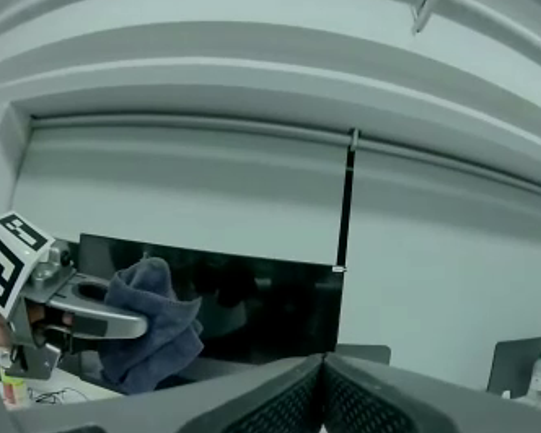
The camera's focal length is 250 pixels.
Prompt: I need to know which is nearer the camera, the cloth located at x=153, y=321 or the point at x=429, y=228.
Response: cloth located at x=153, y=321

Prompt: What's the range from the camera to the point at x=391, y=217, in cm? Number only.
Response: 90.4

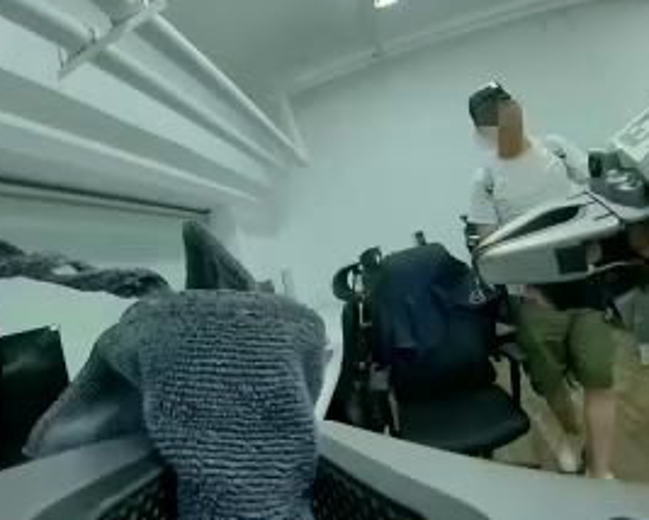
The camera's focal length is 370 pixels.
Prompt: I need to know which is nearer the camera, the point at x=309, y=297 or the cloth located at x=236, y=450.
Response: cloth located at x=236, y=450

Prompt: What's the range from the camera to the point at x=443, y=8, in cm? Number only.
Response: 288.8

